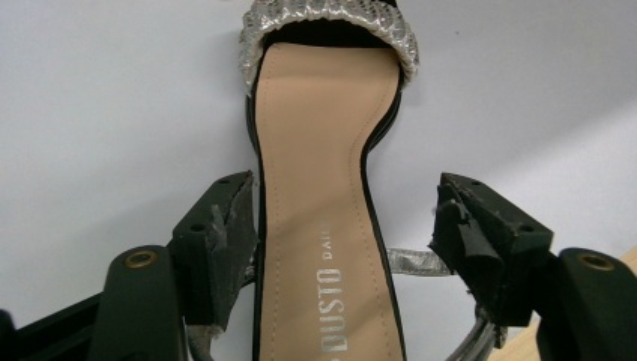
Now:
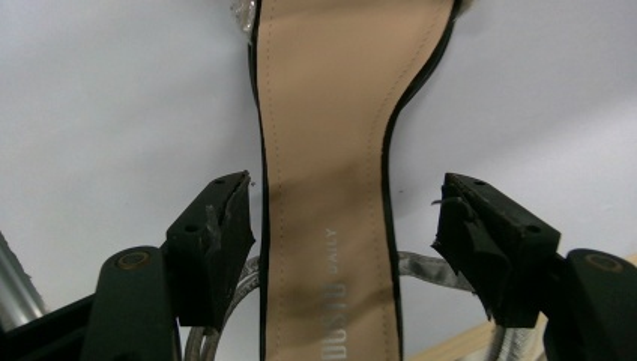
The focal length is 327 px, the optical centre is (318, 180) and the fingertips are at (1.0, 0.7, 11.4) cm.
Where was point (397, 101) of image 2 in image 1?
[367, 137]
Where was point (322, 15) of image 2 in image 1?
[306, 78]
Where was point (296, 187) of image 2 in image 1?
[290, 195]
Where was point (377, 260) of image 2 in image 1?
[369, 259]
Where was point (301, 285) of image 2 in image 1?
[297, 280]
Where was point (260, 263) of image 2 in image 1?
[256, 260]
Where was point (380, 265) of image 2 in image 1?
[373, 264]
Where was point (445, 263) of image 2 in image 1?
[431, 253]
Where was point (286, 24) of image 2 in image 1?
[279, 83]
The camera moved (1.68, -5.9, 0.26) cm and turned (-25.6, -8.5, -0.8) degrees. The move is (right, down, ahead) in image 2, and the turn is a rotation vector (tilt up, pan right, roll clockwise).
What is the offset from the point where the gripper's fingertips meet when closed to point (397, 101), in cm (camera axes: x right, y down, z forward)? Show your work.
In image 1: (367, 137)
Lens distortion: small
With the camera's turn undone = (367, 137) rotated by (25.6, 8.5, 0.8) degrees = (435, -38)
Shift in y = -38 − 101 = -139 px
Pixels from centre = -38 − 180 = -218 px
Depth = (focal length × move down − pixels from centre × move ahead) ÷ shift = (327 × (-5.9) − (-218) × 0.26) ÷ (-139) = (-1929.3 − (-56.68)) ÷ (-139) = -1872.62 ÷ (-139) = 13.5 cm
Right of the camera = (x − centre x) × depth ÷ focal length = (397 − 318) × 13.5 ÷ 327 = 3.3 cm
Down from the camera = (y − centre y) × depth ÷ focal length = (101 − 180) × 13.5 ÷ 327 = -3.3 cm
From the fingertips = (right, down, depth) − fingertips = (3.3, -3.3, 13.5) − (1.0, 0.7, 11.4) = (2.3, -4.0, 2.1) cm
Would closing now pinch that exact spot? no
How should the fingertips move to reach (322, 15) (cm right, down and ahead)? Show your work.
In image 1: (306, 78)
Lens distortion: small
With the camera's turn undone = (306, 78) rotated by (25.6, 8.5, 0.8) degrees = (363, -126)
Shift in y = -126 − 15 = -141 px
Pixels from centre = -126 − 180 = -306 px
Depth = (focal length × move down − pixels from centre × move ahead) ÷ shift = (327 × (-5.9) − (-306) × 0.26) ÷ (-141) = (-1929.3 − (-79.56)) ÷ (-141) = -1849.74 ÷ (-141) = 13.1 cm
Right of the camera = (x − centre x) × depth ÷ focal length = (322 − 318) × 13.1 ÷ 327 = 0.2 cm
Down from the camera = (y − centre y) × depth ÷ focal length = (15 − 180) × 13.1 ÷ 327 = -6.6 cm
From the fingertips = (right, down, depth) − fingertips = (0.2, -6.6, 13.1) − (1.0, 0.7, 11.4) = (-0.8, -7.3, 1.7) cm
Would closing now pinch that exact spot? no
